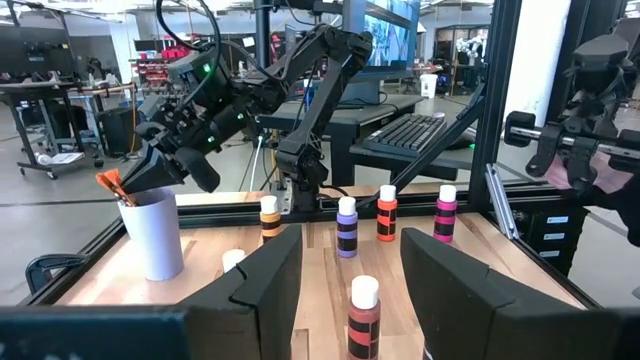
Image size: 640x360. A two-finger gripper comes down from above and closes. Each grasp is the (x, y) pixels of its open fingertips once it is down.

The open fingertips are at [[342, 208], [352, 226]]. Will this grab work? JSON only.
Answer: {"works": true}

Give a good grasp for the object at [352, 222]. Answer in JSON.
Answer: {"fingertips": [[334, 225], [362, 210]]}

